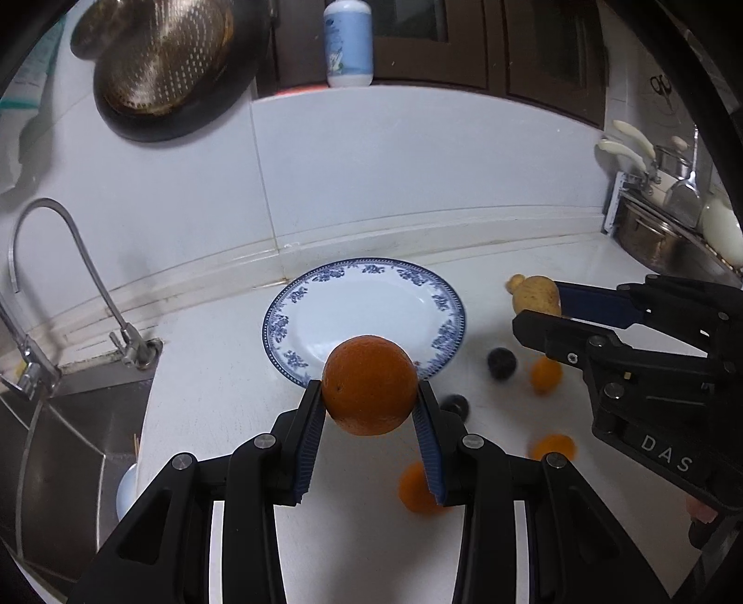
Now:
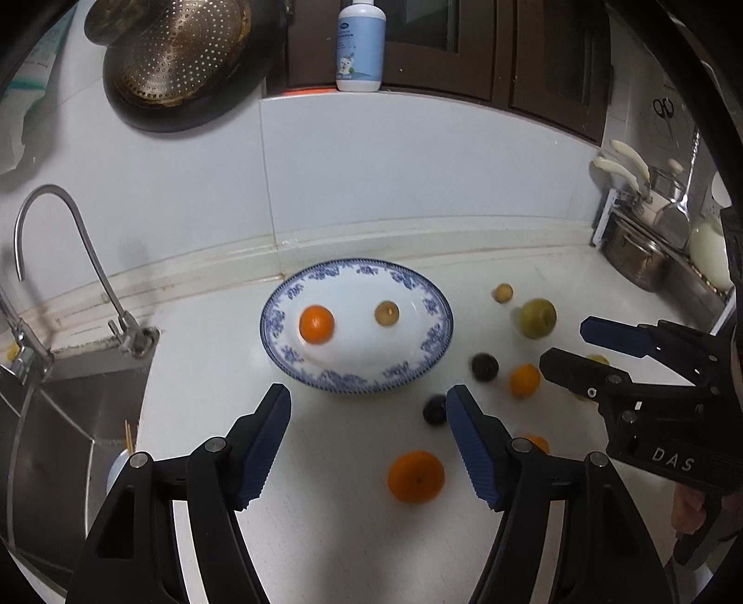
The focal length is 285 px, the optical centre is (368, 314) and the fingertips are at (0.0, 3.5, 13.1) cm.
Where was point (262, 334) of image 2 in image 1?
[265, 340]
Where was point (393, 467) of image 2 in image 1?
[403, 475]
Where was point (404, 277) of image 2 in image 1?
[412, 273]
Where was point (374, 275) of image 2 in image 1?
[380, 274]
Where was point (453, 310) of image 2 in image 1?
[466, 304]
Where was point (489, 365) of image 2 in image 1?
[506, 360]
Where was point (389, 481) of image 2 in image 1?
[401, 491]
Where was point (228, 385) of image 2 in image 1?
[231, 393]
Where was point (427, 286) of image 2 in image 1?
[437, 282]
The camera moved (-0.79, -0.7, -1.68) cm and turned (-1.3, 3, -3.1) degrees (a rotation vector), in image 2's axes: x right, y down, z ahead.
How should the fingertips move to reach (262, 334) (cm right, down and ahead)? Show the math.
Match in image 1: (265, 340)
Lens distortion: small
With the camera's turn undone = (265, 340) rotated by (1.3, -3, 3.1) degrees = (247, 328)
Disparity in x = 247 - 262 = -15 px
Pixels from centre = 247 - 368 = -121 px
Depth = (focal length * move right - pixels from centre * move ahead) / disparity = (285 * (-0.79) - (-121) * (-1.68)) / (-15) = (-225.15 - 203.28) / (-15) = -428.43 / (-15) = 28.6 cm
Right of the camera ≈ -11.1 cm
Down from the camera ≈ 2.1 cm
From the fingertips = (right, down, depth) - fingertips = (-11.1, 2.1, 28.6) - (0.0, 3.5, 13.1) = (-11.1, -1.4, 15.5) cm
Is that point where the fingertips would close? no
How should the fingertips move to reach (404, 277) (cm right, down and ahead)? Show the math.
Match in image 1: (412, 273)
Lens distortion: small
With the camera's turn undone = (412, 273) rotated by (1.3, -3, 3.1) degrees = (399, 269)
Disparity in y = 269 - 277 = -8 px, too small to triangulate
Depth ≈ 37.4 cm
Right of the camera ≈ 4.9 cm
Down from the camera ≈ -5.0 cm
From the fingertips = (right, down, depth) - fingertips = (4.9, -5.0, 37.4) - (0.0, 3.5, 13.1) = (4.9, -8.5, 24.3) cm
Is that point where the fingertips would close? no
